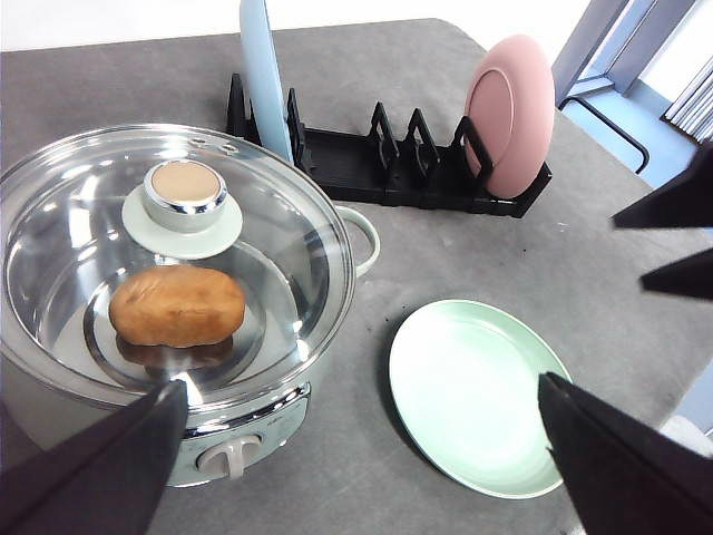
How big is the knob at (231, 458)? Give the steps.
Actual size: about 3.7 cm
Endpoints: (197, 467), (258, 452)
Size in pixels = sqrt((258 - 197)^2 + (467 - 452)^2) = 63 px
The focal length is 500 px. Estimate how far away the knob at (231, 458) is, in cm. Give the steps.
Depth = focal length * actual size / size in pixels = 500 * 3.7 / 63 = 29.4 cm
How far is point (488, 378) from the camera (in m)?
0.529
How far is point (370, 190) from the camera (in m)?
0.637
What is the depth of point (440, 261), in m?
0.624
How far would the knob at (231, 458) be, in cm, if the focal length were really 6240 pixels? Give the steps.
Depth = focal length * actual size / size in pixels = 6240 * 3.7 / 63 = 366.5 cm
